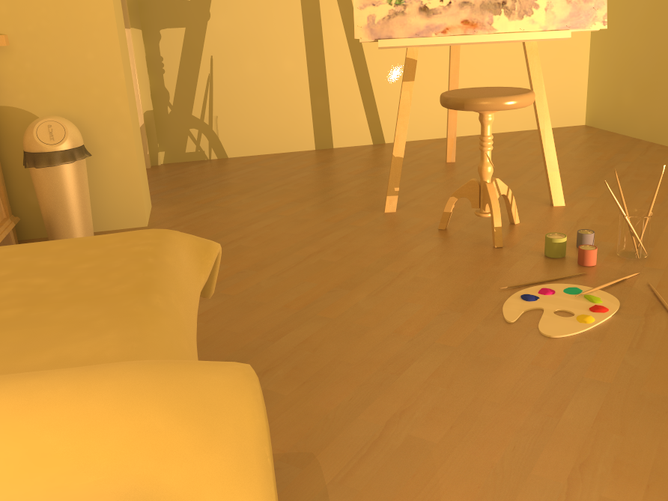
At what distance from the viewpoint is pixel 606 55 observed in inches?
174

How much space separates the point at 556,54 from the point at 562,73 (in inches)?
5.5

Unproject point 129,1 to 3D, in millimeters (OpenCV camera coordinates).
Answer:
(-1199, -1462, 3902)

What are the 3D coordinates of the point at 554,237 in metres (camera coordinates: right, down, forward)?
(0.78, -0.05, 2.32)

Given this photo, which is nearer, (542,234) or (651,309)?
(651,309)

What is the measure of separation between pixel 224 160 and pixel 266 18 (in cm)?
93

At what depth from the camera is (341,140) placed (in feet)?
14.6

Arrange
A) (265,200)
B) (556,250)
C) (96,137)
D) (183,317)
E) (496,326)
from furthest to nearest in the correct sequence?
(265,200) > (96,137) > (556,250) > (496,326) > (183,317)

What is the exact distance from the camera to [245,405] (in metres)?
0.76

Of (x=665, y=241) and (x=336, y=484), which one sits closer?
(x=336, y=484)

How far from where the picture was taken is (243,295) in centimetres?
217

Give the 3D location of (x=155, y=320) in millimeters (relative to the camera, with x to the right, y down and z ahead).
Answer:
(-272, 106, 1022)

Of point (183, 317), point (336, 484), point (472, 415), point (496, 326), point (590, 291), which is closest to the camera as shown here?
point (183, 317)

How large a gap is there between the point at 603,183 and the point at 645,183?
192 mm

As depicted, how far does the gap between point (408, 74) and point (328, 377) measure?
5.43 ft

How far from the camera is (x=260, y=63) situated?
13.7ft

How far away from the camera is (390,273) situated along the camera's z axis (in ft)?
7.45

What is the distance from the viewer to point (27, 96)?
8.87 ft

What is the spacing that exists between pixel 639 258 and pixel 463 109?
793 mm

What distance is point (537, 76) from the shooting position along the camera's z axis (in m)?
2.82

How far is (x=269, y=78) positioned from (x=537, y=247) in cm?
240

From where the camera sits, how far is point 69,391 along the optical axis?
716mm

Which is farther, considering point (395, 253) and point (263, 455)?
point (395, 253)
